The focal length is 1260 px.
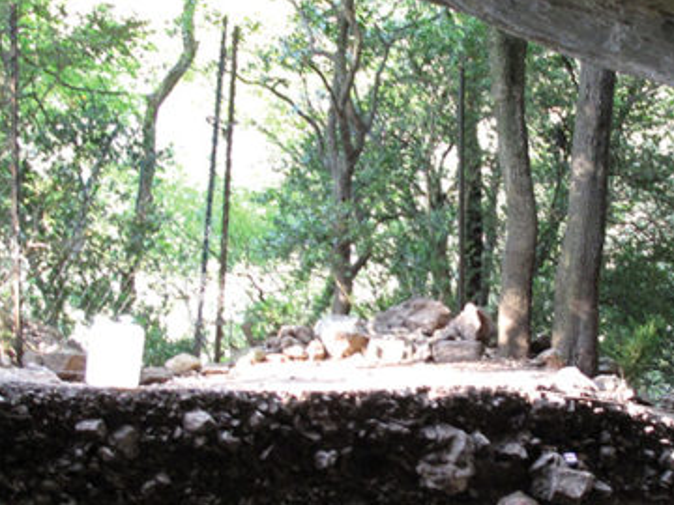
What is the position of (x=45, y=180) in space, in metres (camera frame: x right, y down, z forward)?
(-2.46, -0.62, 11.03)

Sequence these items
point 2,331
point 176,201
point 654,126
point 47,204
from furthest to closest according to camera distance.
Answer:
point 176,201
point 654,126
point 47,204
point 2,331

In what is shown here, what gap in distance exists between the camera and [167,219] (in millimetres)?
11759

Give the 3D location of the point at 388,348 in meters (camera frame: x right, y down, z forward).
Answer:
(0.39, 0.71, 9.31)

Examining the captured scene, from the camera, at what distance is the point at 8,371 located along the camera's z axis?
721 cm

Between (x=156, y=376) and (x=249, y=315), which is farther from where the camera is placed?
(x=249, y=315)

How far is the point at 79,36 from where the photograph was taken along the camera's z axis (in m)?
10.8

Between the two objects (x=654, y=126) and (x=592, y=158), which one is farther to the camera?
(x=654, y=126)

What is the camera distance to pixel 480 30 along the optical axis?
38.3 feet

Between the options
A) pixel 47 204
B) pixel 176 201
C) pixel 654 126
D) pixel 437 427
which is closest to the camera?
pixel 437 427

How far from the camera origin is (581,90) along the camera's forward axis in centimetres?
936

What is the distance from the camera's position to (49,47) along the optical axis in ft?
35.0

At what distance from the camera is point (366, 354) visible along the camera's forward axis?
9339mm

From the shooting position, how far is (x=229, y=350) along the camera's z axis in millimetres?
12104

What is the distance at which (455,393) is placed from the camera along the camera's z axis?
7303 mm

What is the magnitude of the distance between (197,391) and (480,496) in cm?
177

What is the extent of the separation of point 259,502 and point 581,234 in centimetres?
362

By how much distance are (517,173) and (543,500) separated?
125 inches

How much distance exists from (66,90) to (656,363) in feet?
20.6

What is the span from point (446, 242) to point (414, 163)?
1.34 meters

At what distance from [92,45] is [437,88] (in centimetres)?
427

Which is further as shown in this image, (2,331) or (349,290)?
(349,290)

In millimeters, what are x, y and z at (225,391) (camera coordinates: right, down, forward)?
(-578, 736, 6791)
